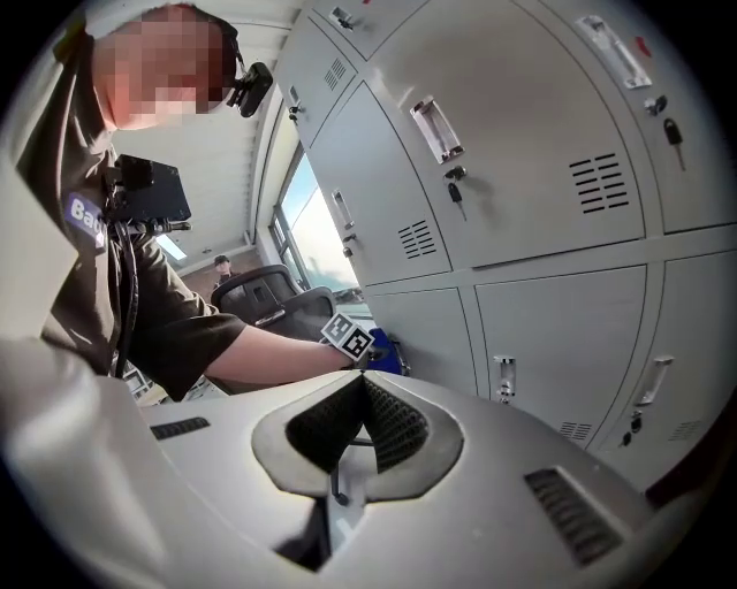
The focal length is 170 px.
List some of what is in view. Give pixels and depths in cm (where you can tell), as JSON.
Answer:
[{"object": "cloth", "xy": [386, 354], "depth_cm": 46.5}, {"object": "lockers", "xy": [519, 173]}]

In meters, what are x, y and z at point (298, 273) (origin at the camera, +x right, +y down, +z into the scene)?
(-1.302, -0.350, 3.194)

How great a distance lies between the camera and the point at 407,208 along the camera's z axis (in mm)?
300

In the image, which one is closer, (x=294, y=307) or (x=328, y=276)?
(x=294, y=307)

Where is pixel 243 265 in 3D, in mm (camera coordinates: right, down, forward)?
(-2843, -608, 3506)

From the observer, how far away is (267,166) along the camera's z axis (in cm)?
179.6

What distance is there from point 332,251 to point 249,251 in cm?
274.7

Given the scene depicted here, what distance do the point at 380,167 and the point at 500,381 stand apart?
1.623 feet

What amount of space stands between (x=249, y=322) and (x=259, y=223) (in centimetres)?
369.2

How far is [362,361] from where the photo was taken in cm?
39.5

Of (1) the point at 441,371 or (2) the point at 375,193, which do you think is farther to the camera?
(1) the point at 441,371

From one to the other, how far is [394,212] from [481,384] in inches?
16.52

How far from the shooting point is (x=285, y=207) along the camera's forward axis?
8.975ft

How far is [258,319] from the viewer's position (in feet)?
1.46

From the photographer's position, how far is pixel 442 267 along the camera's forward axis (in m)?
0.30

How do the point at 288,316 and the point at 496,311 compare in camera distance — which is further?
the point at 288,316

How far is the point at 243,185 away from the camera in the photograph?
2.16 metres

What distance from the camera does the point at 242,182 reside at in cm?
207.2
